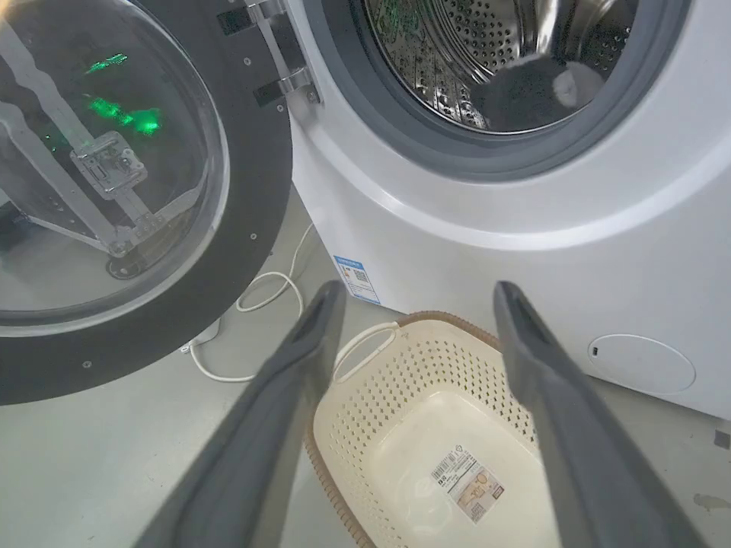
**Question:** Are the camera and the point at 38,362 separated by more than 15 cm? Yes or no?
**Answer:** yes

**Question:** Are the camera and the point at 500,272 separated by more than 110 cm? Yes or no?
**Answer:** no

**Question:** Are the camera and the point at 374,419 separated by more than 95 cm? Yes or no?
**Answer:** no

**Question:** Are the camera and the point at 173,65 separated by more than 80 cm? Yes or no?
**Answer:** no

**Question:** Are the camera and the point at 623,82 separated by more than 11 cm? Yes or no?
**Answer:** yes

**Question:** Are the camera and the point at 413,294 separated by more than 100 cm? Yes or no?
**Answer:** no

